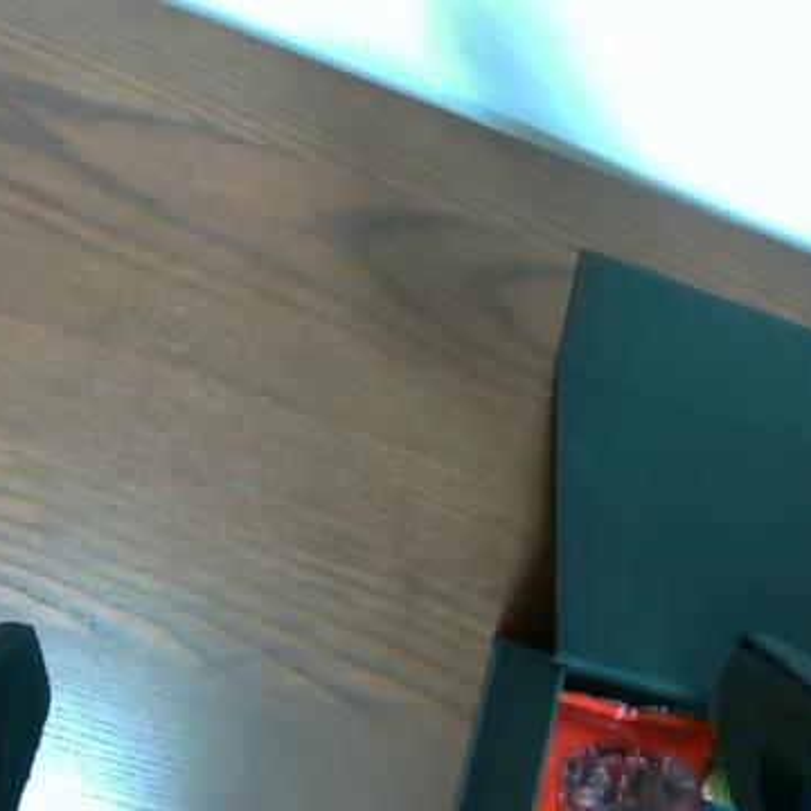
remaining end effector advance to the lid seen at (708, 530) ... 25.9 centimeters
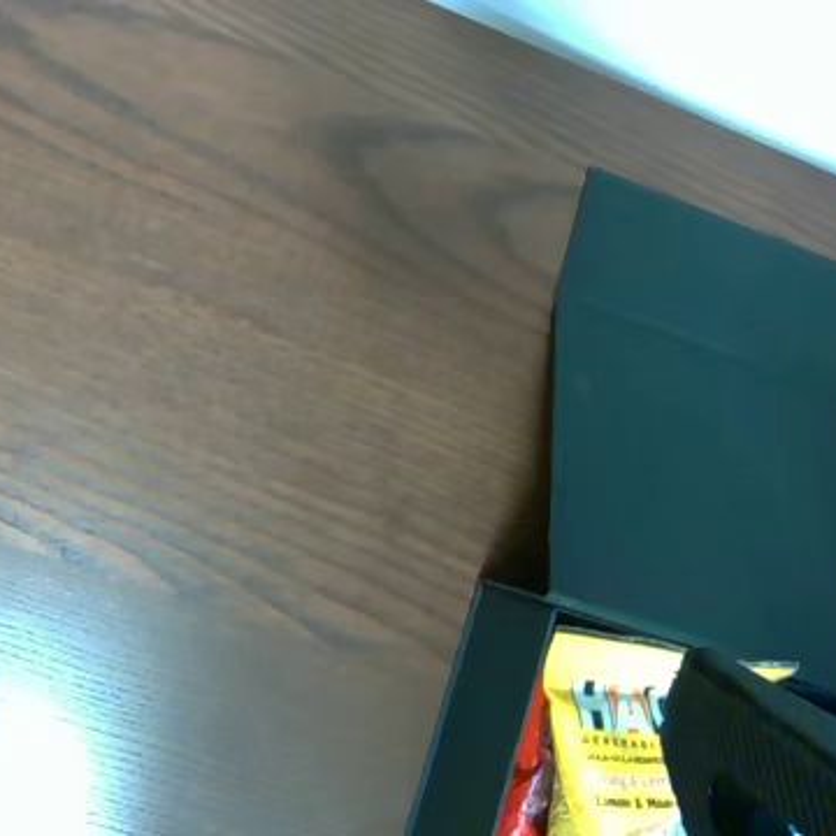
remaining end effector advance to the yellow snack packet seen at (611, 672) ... 18.2 centimeters
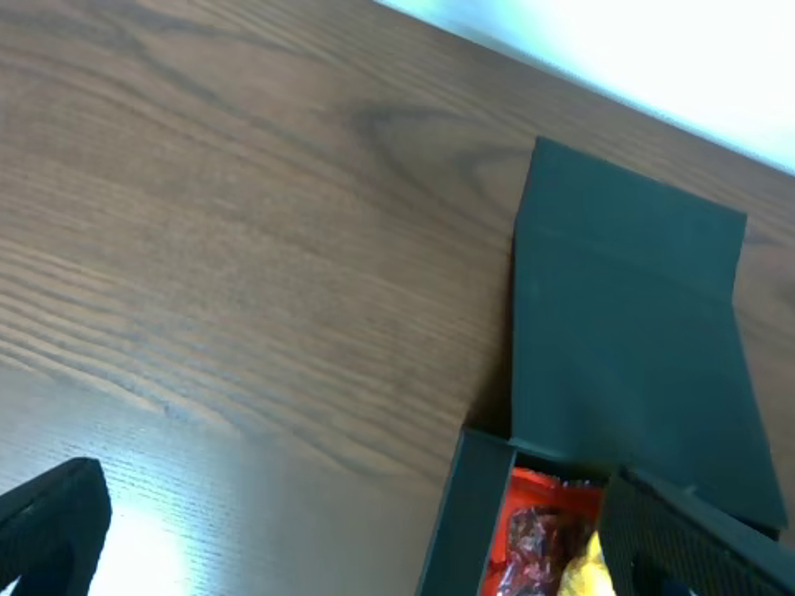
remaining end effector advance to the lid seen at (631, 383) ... 24.0 centimeters
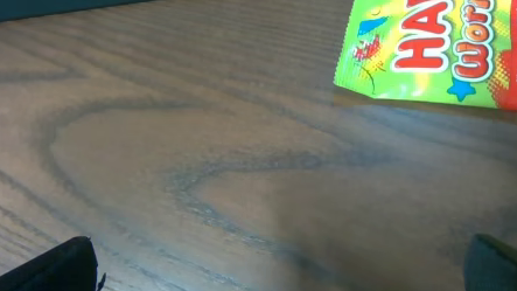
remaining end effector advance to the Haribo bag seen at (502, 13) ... 12.2 centimeters
